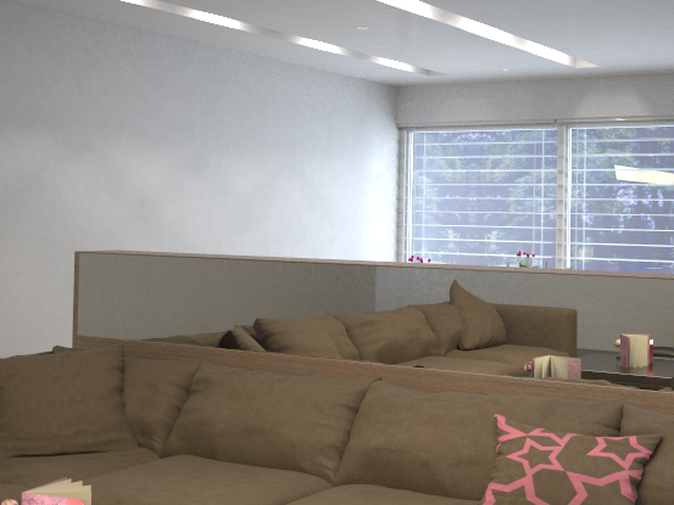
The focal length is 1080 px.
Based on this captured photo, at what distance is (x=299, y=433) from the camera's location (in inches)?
129

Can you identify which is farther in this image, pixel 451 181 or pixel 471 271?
pixel 451 181

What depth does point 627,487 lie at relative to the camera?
8.64ft

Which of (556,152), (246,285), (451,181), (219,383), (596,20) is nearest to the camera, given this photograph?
(219,383)

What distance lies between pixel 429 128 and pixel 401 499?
8.21 metres

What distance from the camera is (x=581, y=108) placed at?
986 cm

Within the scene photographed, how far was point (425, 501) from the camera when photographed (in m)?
2.94

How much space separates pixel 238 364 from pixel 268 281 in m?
0.32

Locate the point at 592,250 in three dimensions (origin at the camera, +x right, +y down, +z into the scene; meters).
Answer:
(2.41, -0.02, 10.00)

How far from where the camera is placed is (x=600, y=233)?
9.96 m

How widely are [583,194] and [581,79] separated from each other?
1.08 metres

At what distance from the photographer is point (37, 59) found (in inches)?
288

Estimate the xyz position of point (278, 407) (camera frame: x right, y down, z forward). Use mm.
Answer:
(-174, 469, 3348)

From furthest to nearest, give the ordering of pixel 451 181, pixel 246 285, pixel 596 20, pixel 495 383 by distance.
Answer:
pixel 451 181 > pixel 596 20 > pixel 246 285 > pixel 495 383

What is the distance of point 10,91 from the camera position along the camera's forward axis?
7.15 metres

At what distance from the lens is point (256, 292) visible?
381 cm

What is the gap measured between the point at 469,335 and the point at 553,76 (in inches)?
274

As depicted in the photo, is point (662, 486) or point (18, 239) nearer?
point (662, 486)

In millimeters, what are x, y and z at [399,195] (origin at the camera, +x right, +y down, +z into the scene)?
(644, -593, 11130)

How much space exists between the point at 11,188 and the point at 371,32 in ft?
8.79

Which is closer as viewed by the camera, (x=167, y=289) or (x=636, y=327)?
(x=636, y=327)

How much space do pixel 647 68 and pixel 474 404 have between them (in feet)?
22.6

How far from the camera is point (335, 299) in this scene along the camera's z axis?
142 inches
